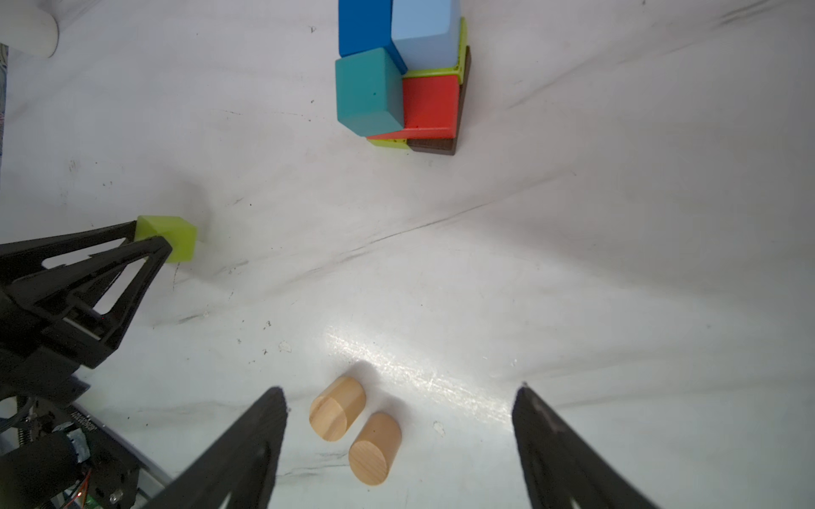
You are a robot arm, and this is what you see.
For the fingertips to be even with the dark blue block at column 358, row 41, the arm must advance 11.4 cm.
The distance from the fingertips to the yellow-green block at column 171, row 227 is 24.2 cm.
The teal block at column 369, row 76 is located 13.9 cm from the end effector's fingertips.
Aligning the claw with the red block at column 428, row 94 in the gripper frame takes 2.0 cm to the right and 8.4 cm up.
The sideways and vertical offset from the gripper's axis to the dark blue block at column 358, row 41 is 1.8 cm to the left and 10.7 cm up.
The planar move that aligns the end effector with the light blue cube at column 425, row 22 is 1.6 cm to the right and 11.3 cm up.
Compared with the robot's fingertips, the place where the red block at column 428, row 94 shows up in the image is higher.
